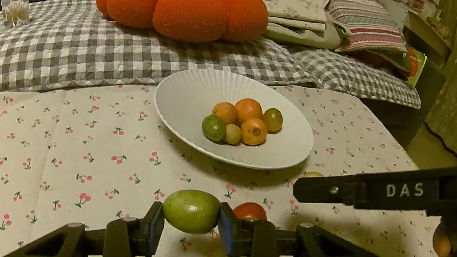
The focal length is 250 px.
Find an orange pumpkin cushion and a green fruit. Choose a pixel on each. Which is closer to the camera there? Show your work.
Orange pumpkin cushion: pixel (184, 6), depth ≈ 37.0 cm
Green fruit: pixel (192, 211), depth ≈ 13.8 cm
Comparison: 13.8 < 37.0
Answer: green fruit
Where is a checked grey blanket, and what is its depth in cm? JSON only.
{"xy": [76, 46], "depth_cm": 37.3}
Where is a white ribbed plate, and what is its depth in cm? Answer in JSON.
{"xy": [195, 93], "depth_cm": 36.5}
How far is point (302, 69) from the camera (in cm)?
49.6
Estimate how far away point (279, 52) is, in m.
0.523
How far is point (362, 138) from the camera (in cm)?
40.1
